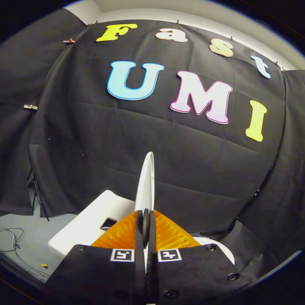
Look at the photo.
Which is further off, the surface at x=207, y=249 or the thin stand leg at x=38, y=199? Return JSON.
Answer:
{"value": "thin stand leg at x=38, y=199"}
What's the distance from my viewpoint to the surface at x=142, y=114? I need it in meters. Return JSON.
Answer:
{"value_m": 0.684}
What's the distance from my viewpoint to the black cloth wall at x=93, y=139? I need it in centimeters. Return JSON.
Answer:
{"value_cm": 69.9}
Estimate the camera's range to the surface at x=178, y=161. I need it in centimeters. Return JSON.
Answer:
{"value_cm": 70.5}
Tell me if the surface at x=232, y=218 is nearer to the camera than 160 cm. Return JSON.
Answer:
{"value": true}
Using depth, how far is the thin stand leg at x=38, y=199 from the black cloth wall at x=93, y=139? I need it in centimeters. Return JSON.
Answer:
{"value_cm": 75.0}
